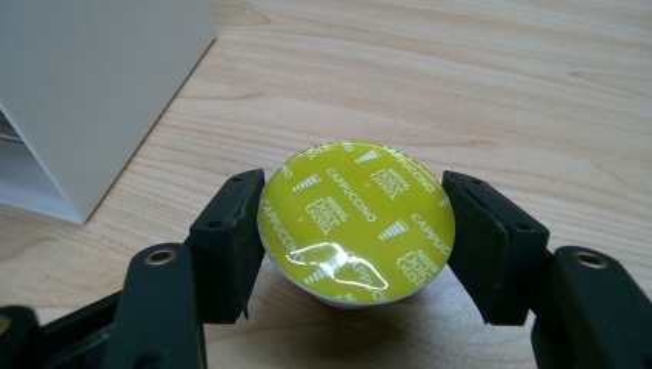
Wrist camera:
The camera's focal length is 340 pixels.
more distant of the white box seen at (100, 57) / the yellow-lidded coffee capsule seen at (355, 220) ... white box
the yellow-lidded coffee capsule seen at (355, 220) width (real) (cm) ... 4.7
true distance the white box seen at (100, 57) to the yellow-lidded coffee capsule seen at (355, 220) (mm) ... 113
